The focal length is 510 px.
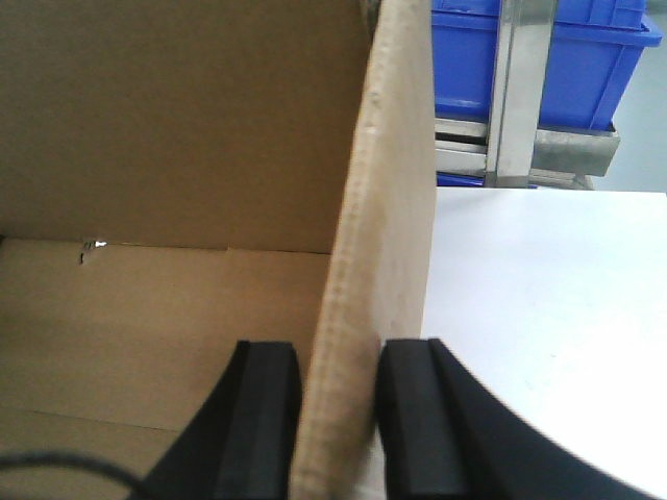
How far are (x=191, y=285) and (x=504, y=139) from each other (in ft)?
1.637

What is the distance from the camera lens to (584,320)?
54.7 centimetres

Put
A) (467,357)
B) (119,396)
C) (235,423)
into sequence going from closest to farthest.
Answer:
1. (235,423)
2. (119,396)
3. (467,357)

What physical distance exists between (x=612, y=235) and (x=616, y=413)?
0.221 m

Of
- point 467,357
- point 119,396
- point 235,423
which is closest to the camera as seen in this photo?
point 235,423

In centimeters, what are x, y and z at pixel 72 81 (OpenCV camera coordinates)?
(-11.5, -6.6, 23.1)

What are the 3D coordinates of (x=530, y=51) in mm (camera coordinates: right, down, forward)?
(234, -212, 619)

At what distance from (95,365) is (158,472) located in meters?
0.316

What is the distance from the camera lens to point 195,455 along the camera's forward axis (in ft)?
0.250

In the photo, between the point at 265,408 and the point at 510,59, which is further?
the point at 510,59

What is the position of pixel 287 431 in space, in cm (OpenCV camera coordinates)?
(-0.7, 3.2, 8.4)

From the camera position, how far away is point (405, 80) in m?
0.128

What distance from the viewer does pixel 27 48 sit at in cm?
21.6

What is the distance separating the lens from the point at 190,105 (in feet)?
0.731

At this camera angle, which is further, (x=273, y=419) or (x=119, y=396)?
(x=119, y=396)

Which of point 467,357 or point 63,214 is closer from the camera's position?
point 63,214

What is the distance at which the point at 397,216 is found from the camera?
0.422ft

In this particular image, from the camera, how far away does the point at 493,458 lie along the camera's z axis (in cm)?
6.9

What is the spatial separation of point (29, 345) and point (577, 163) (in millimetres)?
725

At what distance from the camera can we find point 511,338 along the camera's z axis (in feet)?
1.773

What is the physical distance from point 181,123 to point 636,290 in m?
0.523

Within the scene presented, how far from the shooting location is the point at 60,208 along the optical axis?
35.8 centimetres
